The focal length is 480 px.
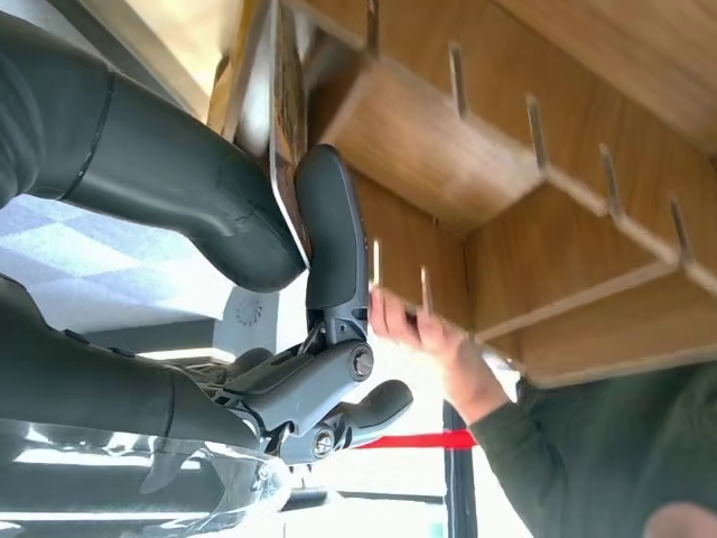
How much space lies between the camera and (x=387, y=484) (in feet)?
10.50

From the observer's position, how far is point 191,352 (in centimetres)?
310.7

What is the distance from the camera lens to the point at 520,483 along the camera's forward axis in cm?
75.1

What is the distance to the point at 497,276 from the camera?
21.7 cm

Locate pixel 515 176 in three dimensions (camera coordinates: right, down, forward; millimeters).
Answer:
(65, -38, 206)

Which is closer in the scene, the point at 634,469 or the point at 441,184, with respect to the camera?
the point at 441,184

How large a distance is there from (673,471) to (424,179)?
27.69 inches

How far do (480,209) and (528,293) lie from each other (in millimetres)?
48

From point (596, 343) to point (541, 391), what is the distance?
669 millimetres

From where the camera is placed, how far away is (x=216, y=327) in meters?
3.09

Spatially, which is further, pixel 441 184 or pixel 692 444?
pixel 692 444

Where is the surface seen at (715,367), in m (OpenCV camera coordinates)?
(0.515, 0.143, 0.729)

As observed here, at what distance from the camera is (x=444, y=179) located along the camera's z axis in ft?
0.71

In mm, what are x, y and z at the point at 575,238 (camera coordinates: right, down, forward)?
(80, -11, 185)

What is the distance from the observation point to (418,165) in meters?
0.21

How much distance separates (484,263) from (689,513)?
2.205ft

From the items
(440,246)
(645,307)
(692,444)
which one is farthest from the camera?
(692,444)

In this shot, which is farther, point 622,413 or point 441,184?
point 622,413

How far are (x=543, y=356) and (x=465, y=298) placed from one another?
4.3 centimetres

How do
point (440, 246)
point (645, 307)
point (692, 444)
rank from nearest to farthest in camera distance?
1. point (645, 307)
2. point (440, 246)
3. point (692, 444)

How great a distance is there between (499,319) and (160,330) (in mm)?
3381

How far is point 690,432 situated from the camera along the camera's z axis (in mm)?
703

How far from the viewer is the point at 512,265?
21.1cm
